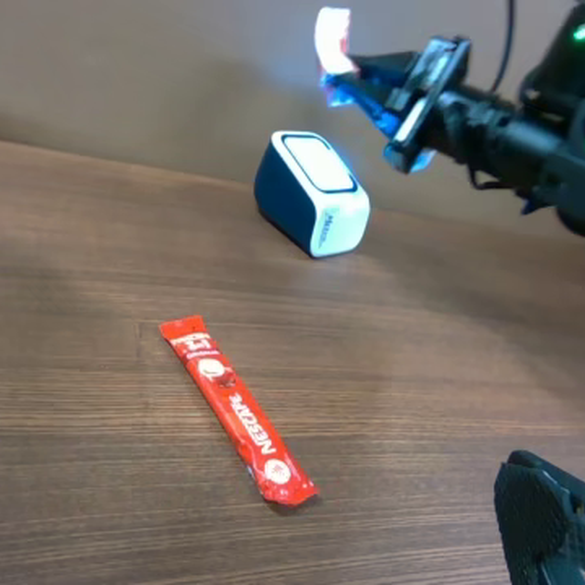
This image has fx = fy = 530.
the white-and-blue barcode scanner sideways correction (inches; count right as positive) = +3.0
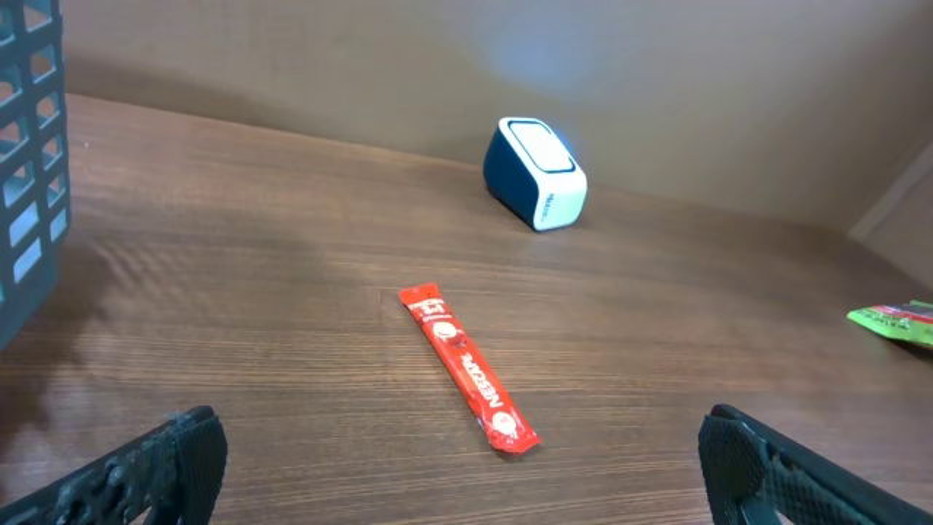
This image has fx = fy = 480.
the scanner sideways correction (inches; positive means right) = +3.0
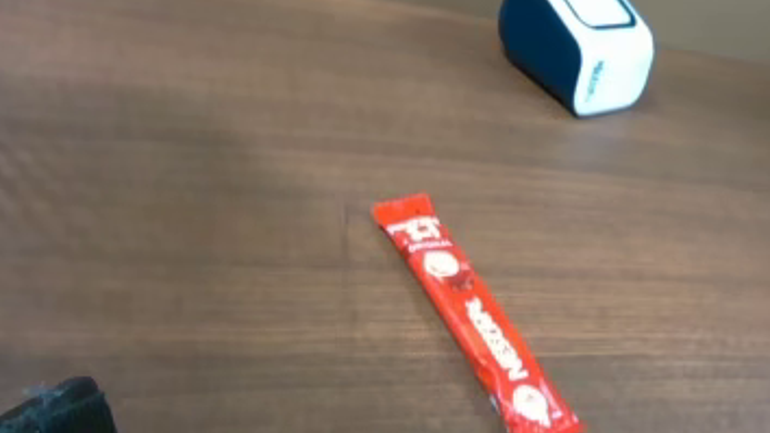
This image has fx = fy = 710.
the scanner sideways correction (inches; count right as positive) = +3.0
